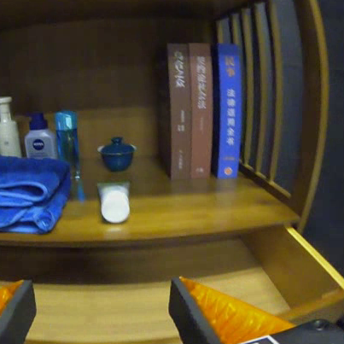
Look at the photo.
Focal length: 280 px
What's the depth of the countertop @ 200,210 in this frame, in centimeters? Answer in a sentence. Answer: The countertop @ 200,210 lies at roughly 39.3 cm from the camera.
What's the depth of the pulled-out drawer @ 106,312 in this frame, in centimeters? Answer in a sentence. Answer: The pulled-out drawer @ 106,312 lies at roughly 31.8 cm from the camera.
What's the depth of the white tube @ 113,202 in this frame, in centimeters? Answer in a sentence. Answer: The white tube @ 113,202 lies at roughly 35.4 cm from the camera.
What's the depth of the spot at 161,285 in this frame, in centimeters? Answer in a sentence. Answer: The spot at 161,285 lies at roughly 38.1 cm from the camera.
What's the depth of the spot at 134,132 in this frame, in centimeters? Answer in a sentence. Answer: The spot at 134,132 lies at roughly 63.1 cm from the camera.
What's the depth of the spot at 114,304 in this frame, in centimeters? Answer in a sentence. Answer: The spot at 114,304 lies at roughly 33.4 cm from the camera.
